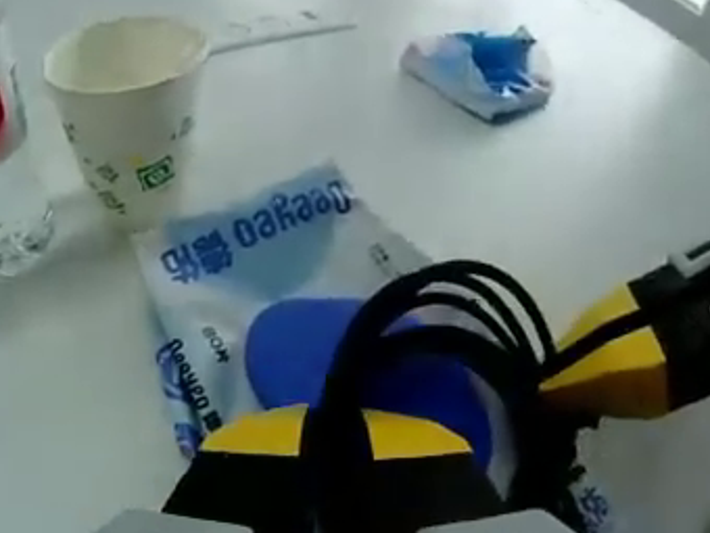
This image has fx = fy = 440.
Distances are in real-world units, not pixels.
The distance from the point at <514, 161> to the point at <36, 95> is 35.6 cm.
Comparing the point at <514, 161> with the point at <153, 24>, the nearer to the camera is the point at <153, 24>.
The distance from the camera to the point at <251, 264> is 19.7 cm.
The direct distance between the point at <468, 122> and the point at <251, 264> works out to 19.2 cm.
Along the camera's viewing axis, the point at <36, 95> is 25.3 cm out.
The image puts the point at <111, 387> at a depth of 15.7 cm.
